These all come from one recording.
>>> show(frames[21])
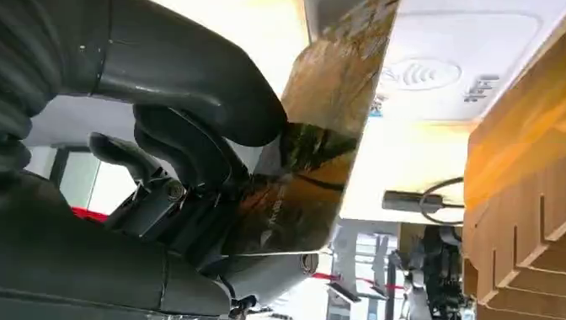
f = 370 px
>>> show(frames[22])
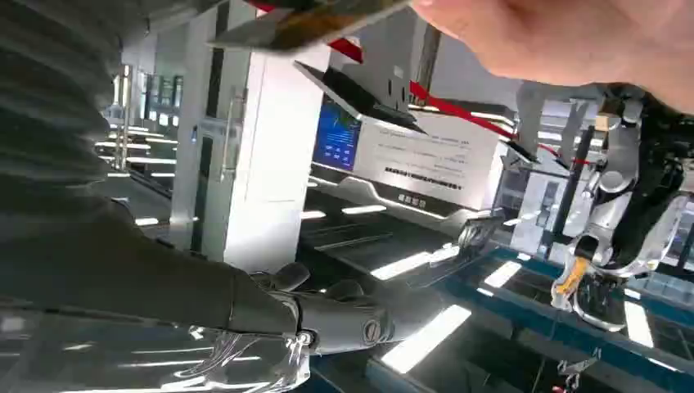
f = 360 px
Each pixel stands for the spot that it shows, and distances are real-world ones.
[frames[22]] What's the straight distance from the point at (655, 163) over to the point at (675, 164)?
about 2.8 inches
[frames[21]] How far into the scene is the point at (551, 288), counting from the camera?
about 7.5 inches
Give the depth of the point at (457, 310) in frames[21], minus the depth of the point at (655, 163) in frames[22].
18.4 inches
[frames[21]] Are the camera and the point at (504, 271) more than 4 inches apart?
yes
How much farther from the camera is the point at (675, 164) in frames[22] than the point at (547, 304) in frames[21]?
44.9 inches
